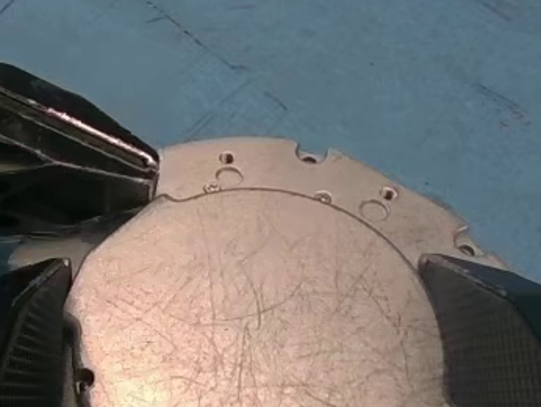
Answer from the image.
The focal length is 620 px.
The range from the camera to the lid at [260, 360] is 9.2 centimetres.
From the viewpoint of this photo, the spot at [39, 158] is 9.3 centimetres away.
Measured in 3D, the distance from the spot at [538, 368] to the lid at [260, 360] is 3.6 centimetres.
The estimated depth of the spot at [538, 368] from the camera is 7.6 centimetres.
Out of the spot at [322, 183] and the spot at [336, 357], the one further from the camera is the spot at [322, 183].
